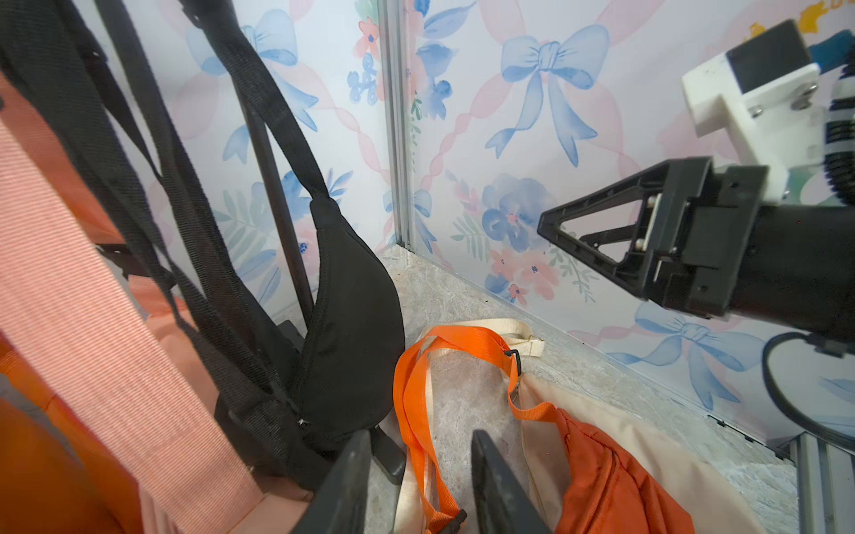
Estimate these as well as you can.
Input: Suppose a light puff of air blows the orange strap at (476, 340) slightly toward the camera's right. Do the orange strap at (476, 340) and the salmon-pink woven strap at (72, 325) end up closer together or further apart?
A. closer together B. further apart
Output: B
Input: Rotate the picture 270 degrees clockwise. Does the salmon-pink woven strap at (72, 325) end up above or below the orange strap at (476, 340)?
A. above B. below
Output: B
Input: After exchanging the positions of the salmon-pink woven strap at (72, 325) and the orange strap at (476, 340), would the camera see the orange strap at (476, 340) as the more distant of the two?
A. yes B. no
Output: B
